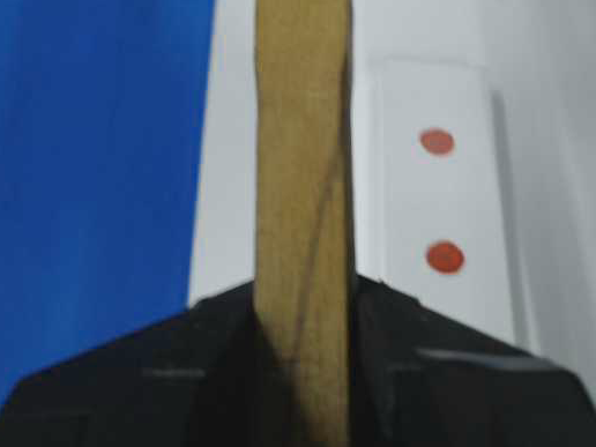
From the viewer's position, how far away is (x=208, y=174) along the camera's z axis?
0.364 metres

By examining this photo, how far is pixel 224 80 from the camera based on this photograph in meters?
0.389

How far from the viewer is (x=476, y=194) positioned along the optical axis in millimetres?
343

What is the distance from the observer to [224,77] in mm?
389

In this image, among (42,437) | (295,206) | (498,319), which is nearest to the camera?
(42,437)

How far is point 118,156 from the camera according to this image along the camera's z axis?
358 mm

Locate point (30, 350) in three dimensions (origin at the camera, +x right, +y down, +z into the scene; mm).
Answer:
(-112, 53, 315)

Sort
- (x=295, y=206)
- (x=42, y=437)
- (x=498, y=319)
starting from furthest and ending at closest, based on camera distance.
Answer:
(x=498, y=319), (x=295, y=206), (x=42, y=437)

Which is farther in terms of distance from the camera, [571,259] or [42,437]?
[571,259]

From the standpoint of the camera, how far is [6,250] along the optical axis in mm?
334

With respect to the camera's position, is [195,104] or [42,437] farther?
[195,104]

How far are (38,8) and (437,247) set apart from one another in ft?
0.788

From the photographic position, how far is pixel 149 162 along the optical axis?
0.359 meters

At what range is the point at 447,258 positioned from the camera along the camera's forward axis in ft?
1.062

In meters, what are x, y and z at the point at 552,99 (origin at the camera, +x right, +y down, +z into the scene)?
(0.137, -0.067, 0.404)

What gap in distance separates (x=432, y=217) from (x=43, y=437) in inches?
10.96

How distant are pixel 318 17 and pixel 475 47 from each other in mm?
306

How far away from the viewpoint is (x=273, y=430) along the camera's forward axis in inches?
4.66

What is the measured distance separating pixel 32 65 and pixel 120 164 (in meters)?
0.074

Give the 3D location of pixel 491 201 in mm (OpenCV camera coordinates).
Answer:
(89, -10, 342)

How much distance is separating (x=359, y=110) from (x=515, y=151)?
0.084 m

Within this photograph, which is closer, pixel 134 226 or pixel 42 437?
pixel 42 437

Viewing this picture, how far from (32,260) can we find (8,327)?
32 mm
